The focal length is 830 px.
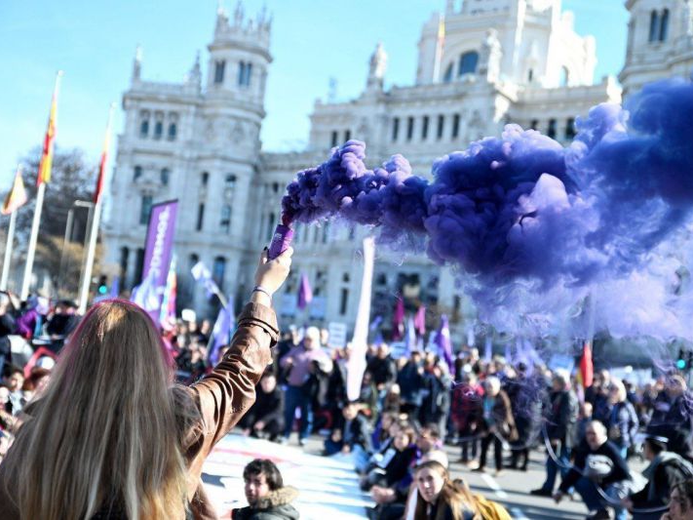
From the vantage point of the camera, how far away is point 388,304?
5731cm

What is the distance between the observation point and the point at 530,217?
4184 millimetres

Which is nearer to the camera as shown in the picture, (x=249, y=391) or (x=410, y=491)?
(x=249, y=391)

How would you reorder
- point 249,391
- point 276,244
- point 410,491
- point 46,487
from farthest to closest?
point 410,491 > point 276,244 > point 249,391 > point 46,487

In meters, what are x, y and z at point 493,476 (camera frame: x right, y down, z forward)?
(2.53, 3.72, 14.25)

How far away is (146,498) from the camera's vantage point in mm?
2200

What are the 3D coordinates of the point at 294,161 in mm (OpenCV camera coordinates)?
(-4392, -8366, 70276)

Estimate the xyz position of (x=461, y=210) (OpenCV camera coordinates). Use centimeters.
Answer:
(61, -26, 436)

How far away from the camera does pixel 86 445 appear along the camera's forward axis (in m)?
2.17

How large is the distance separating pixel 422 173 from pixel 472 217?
2239 inches

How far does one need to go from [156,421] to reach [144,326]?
28 cm

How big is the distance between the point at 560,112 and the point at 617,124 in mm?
57462

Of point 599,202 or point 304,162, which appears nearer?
point 599,202

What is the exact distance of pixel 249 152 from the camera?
6993 centimetres

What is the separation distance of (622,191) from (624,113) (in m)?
0.52

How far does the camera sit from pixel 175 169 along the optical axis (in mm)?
69937

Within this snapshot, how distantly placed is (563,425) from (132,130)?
6254cm

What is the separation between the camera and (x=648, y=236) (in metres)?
4.07

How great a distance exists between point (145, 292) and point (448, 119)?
46.5 m

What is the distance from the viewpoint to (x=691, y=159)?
144 inches

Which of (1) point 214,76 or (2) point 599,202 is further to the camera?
(1) point 214,76

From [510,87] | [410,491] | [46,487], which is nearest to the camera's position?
[46,487]

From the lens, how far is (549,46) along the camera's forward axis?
6890cm
